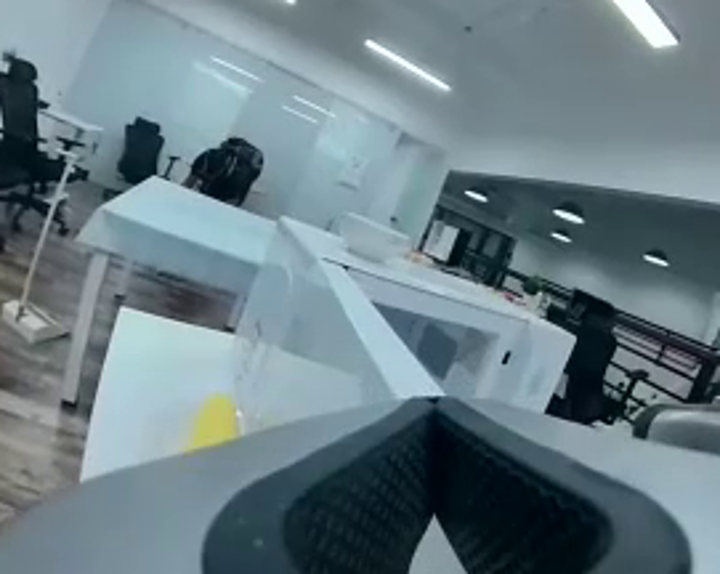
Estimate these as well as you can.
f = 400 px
From where the camera sits, does the spot at pixel (676, 232) lie nearer than the spot at pixel (360, 272)?
[a] No
[b] Yes
[a] No
From where the camera sits, does the spot at pixel (102, 415) lie nearer than the spot at pixel (213, 65)?
[a] Yes
[b] No
[a] Yes
From where the camera sits, does the spot at pixel (301, 54) lie nearer than the spot at pixel (519, 248)?
[a] No
[b] Yes
[b] Yes
What's the camera's distance to the spot at pixel (421, 43)?
[a] 16.5ft
[b] 11.7ft
[a] 16.5ft
From the spot at pixel (676, 232), how far is the spot at pixel (301, 54)?
[a] 11.1ft
[b] 6.3ft
[c] 19.7ft
[c] 19.7ft
